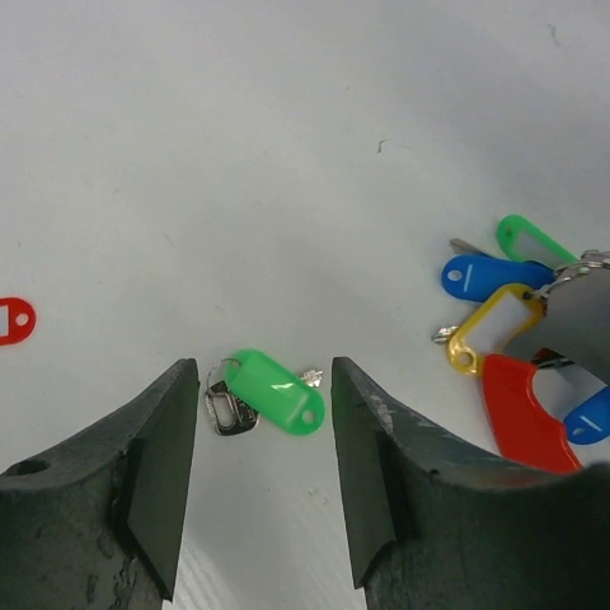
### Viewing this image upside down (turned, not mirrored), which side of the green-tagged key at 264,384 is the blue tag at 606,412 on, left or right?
left

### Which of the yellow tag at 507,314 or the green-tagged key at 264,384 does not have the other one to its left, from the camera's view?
the green-tagged key

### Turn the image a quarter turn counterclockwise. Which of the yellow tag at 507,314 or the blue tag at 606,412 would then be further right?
the blue tag

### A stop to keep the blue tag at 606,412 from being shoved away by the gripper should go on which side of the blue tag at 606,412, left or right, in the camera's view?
right

